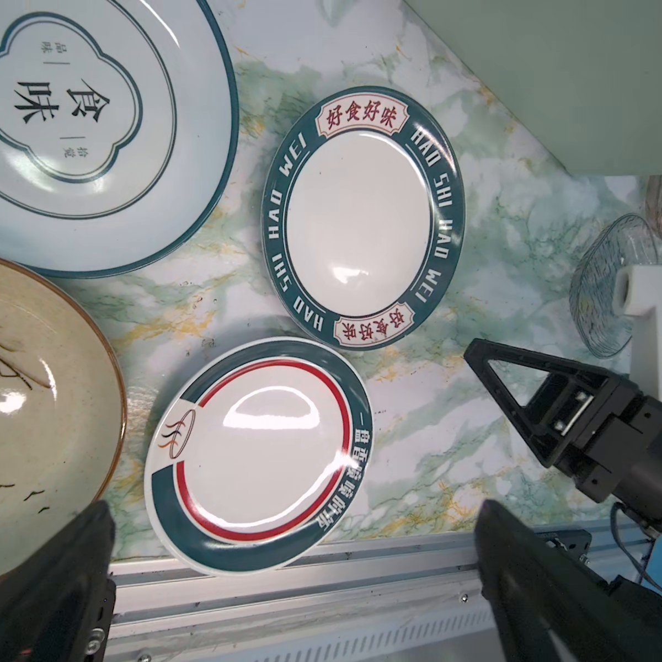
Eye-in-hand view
The left/right displacement of the quatrefoil emblem at <27, 115> relative to the tool tip is 14.1 cm to the left.
The distance from the camera to the quatrefoil emblem at <27, 115> is 20.1 cm.
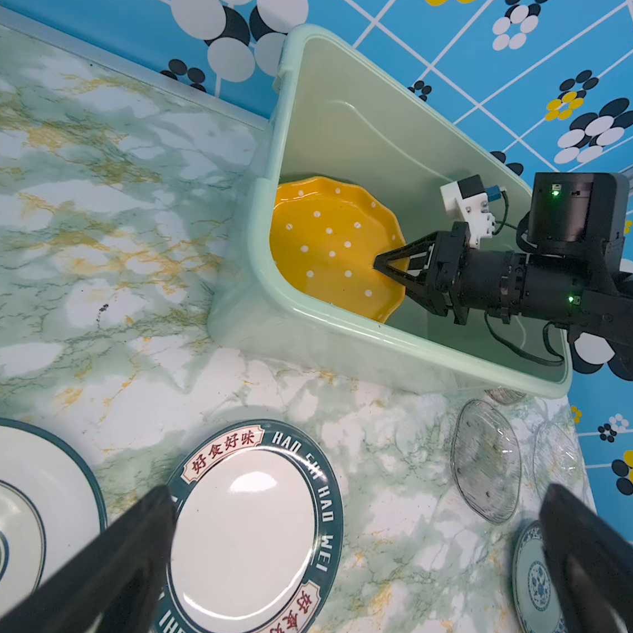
The left/right displacement of the yellow scalloped dotted plate at <327, 245> relative to the tool tip is 2.5 cm to the left.
The distance from the camera to the yellow scalloped dotted plate at <327, 245> is 42.5 cm.
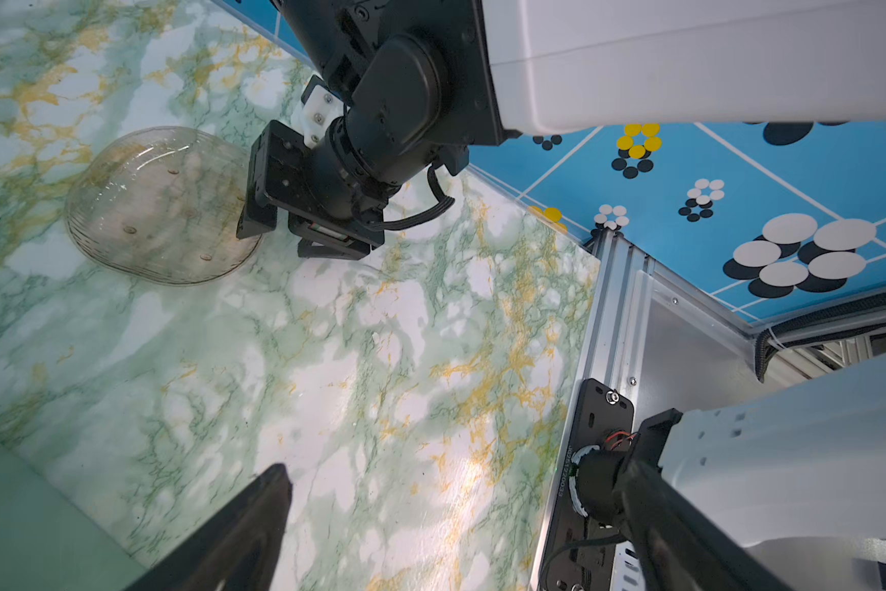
The left/right displacement of the aluminium frame post at <618, 297> relative to the tool tip is 23.0 cm to the right.
The distance from the camera to the aluminium frame post at <618, 297> is 47.1 cm.
